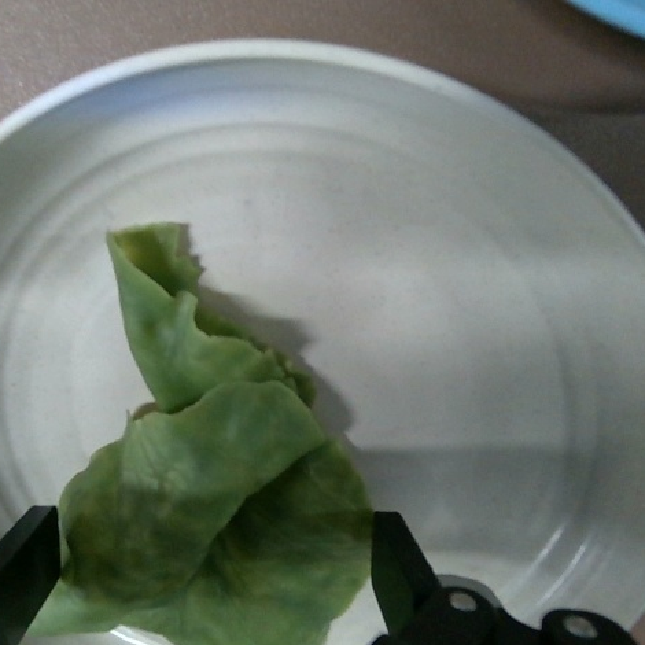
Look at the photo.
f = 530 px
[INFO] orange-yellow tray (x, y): orange-yellow tray not found
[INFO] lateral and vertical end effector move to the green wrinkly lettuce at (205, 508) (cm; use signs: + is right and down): [+0.0, -2.4]
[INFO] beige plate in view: 1
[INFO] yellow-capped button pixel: yellow-capped button not found
